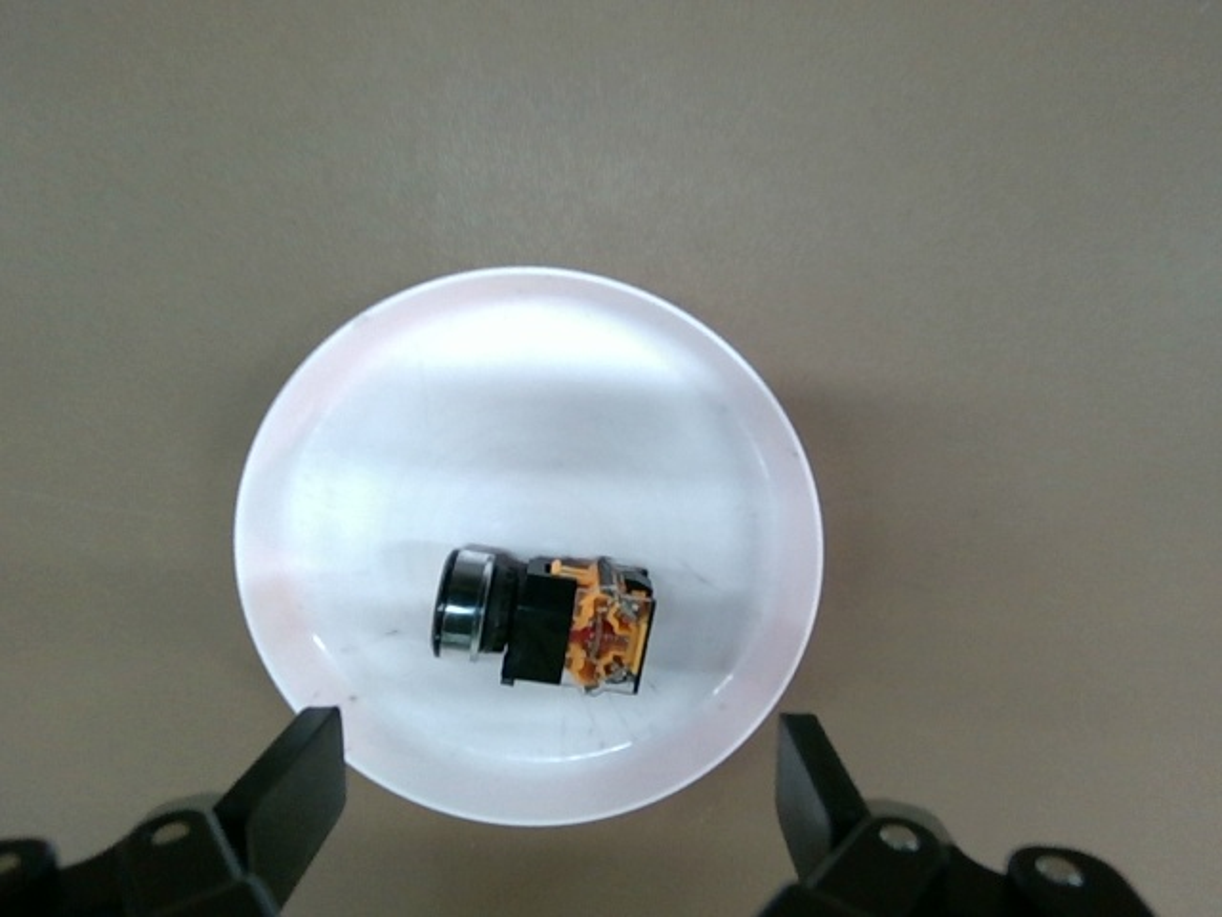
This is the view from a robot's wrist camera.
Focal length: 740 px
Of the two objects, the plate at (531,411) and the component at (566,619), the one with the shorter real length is the component.
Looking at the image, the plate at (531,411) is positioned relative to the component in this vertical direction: up.
